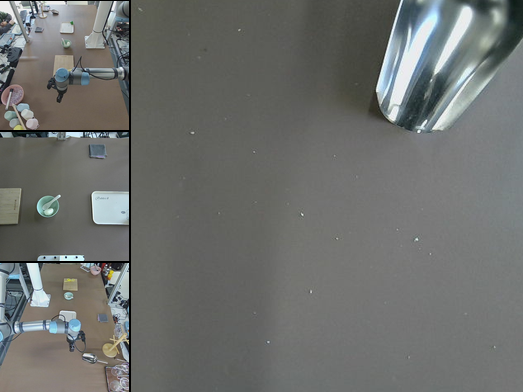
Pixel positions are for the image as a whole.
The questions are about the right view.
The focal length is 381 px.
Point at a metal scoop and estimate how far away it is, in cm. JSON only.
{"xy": [450, 62], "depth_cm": 30.1}
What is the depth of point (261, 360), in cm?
34.2
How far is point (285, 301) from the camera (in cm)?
33.8
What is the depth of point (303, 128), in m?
0.327
